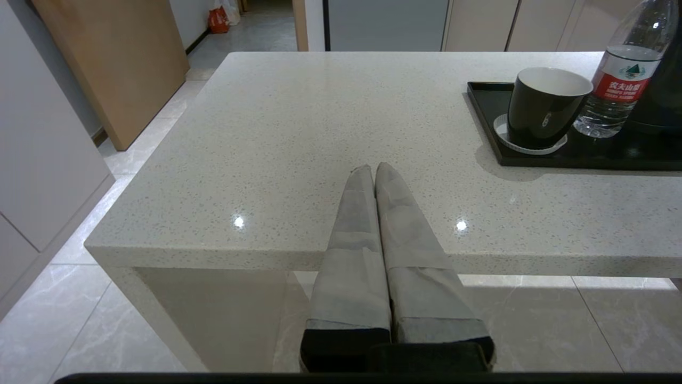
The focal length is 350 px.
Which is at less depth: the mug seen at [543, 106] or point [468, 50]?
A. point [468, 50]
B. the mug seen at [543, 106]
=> B.
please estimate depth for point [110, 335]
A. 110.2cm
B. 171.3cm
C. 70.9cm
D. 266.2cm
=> A.
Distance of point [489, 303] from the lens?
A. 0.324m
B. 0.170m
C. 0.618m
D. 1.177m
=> D.
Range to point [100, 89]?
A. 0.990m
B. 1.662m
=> B.
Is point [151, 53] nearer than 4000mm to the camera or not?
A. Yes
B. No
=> A.
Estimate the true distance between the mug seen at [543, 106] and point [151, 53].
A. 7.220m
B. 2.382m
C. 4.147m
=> B.
